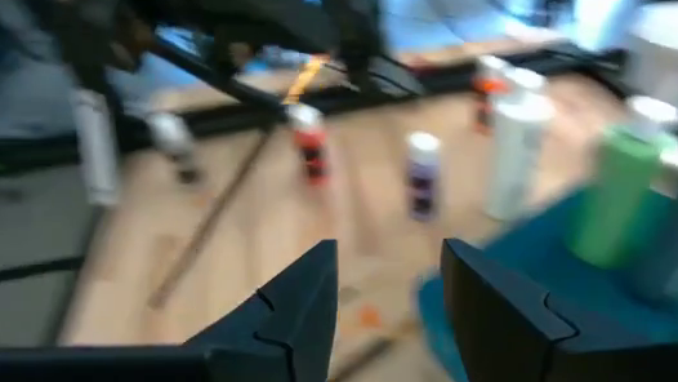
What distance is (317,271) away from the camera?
84 mm

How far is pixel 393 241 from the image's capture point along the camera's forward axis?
451 millimetres

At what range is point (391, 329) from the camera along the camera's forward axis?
375 mm

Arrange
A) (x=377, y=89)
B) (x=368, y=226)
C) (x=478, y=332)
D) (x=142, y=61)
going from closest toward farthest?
(x=478, y=332), (x=142, y=61), (x=368, y=226), (x=377, y=89)

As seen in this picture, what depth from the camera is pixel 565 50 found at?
677mm

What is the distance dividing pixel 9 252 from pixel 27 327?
0.438 ft

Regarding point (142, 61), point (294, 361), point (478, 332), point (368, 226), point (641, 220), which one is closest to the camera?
point (294, 361)

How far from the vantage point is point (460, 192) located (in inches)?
19.38

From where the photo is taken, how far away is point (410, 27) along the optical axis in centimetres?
286.9

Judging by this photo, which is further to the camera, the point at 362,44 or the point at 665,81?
the point at 362,44

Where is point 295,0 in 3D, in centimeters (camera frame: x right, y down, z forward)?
(-2.4, -10.7, 23.6)

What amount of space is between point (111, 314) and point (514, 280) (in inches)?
17.45

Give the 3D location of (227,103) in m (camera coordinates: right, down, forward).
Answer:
(-0.176, -0.138, 0.672)

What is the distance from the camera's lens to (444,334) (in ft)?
1.004

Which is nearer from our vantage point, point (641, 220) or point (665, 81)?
point (641, 220)

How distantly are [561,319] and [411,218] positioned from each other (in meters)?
0.411

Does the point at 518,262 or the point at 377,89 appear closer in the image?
the point at 518,262

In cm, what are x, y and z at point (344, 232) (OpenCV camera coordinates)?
(0.7, 4.6, 46.9)

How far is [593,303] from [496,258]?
98 millimetres

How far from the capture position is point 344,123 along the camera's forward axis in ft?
2.072

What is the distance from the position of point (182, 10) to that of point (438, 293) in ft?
0.894

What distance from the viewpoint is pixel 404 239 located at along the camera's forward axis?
45.0cm

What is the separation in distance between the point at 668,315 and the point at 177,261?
1.571ft
